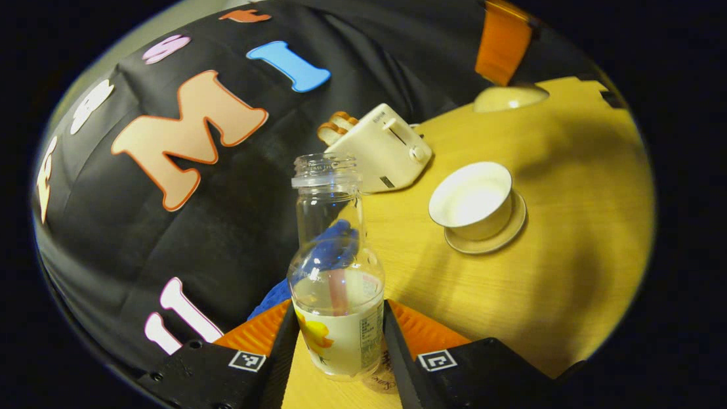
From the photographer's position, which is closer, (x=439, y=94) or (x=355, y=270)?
(x=355, y=270)

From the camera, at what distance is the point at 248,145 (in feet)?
1.39

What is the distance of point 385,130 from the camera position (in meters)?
0.34

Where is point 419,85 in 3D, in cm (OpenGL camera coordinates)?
(19.6, 44.5, -57.4)

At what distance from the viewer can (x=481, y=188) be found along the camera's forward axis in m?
0.18

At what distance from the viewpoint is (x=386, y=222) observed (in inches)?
13.54

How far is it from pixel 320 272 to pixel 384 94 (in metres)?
0.63

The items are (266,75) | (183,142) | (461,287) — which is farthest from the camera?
(266,75)

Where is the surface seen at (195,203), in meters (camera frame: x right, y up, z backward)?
(-0.368, 0.009, -0.356)

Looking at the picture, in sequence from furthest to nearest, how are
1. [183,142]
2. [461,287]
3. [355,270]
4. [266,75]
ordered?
[266,75]
[183,142]
[461,287]
[355,270]

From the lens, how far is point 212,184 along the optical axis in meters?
0.38

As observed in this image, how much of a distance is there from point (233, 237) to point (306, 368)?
0.36 metres

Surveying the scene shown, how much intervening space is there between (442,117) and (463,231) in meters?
0.60

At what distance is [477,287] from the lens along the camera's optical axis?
149 mm

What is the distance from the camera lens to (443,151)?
16.11 inches

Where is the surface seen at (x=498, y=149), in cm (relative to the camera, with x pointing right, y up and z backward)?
(21.9, 10.2, -27.5)

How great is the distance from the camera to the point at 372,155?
0.36 m

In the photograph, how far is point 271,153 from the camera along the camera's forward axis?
459mm

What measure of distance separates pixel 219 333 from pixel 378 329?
427mm

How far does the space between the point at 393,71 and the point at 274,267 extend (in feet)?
2.43

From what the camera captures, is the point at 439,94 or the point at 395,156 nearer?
the point at 395,156

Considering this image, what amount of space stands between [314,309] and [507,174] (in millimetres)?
181

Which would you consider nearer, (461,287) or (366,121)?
(461,287)
